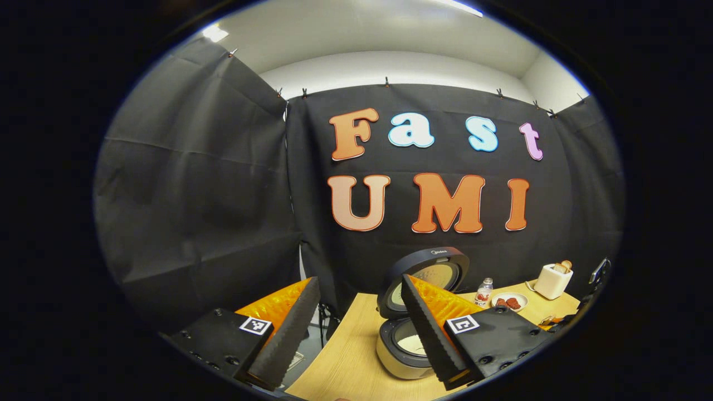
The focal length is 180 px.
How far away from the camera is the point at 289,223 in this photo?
37.35 inches

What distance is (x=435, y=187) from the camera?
747mm

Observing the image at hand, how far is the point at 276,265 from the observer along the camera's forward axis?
0.74m

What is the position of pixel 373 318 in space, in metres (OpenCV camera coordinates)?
(0.063, 0.547, 0.594)

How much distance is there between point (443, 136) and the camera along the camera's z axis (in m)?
0.74

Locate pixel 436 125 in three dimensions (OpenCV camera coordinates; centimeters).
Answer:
(38.7, -43.6, 74.4)

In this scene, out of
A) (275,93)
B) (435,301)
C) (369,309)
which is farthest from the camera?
(275,93)

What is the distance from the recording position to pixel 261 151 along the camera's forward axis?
0.76m

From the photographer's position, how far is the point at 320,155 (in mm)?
950

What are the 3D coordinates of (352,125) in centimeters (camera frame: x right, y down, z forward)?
(-2.9, -47.1, 87.8)

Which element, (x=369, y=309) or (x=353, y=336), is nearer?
(x=353, y=336)

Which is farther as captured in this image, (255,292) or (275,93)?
(275,93)

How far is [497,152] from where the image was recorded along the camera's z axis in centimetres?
65.1

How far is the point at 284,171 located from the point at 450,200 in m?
0.90

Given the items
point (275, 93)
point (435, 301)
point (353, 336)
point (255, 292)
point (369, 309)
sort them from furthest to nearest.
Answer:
point (275, 93) → point (369, 309) → point (255, 292) → point (353, 336) → point (435, 301)

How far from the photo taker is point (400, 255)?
0.80 meters

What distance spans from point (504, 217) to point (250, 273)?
45.80 inches

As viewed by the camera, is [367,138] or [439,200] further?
[367,138]

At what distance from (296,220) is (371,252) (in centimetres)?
48.1

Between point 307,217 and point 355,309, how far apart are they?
61.4 centimetres

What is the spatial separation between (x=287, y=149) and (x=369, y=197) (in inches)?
23.78

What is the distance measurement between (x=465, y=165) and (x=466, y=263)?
564 mm

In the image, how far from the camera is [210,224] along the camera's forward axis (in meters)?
0.44
